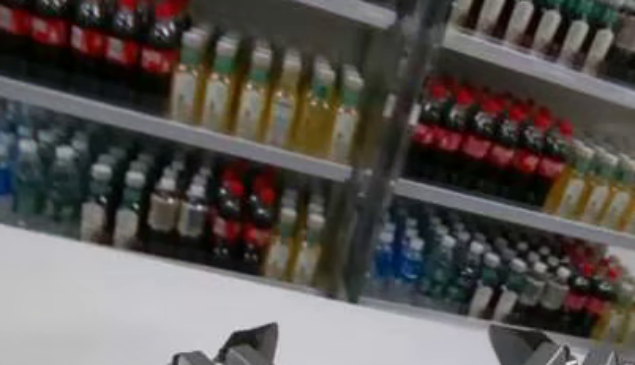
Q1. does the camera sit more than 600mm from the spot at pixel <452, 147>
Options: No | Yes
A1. Yes

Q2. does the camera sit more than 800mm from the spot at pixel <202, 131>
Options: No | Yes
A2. Yes

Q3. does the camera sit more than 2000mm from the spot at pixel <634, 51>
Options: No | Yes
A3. No

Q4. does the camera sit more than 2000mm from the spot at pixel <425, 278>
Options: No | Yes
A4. No

